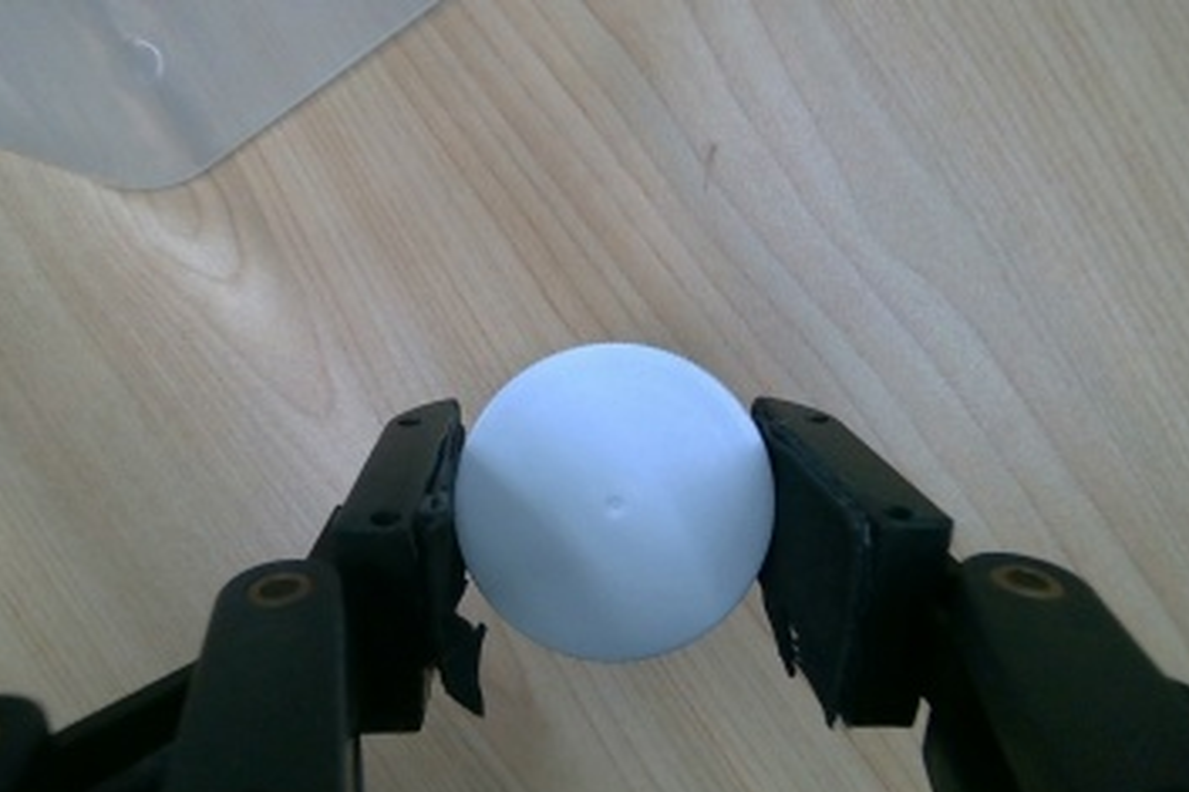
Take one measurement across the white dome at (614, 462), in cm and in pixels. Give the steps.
Real span ≈ 3.8 cm
Endpoints: (614, 345), (614, 658)
Span in the image = 658 − 345 = 313 px
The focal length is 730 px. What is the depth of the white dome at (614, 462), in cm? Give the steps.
Depth = focal length × real span ÷ span in the image = 730 × 3.8 ÷ 313 = 8.9 cm
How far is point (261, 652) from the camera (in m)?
0.060
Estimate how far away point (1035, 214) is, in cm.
15.7
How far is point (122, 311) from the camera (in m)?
0.164
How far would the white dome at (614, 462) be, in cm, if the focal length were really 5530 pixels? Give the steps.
Depth = focal length × real span ÷ span in the image = 5530 × 3.8 ÷ 313 = 67.1 cm
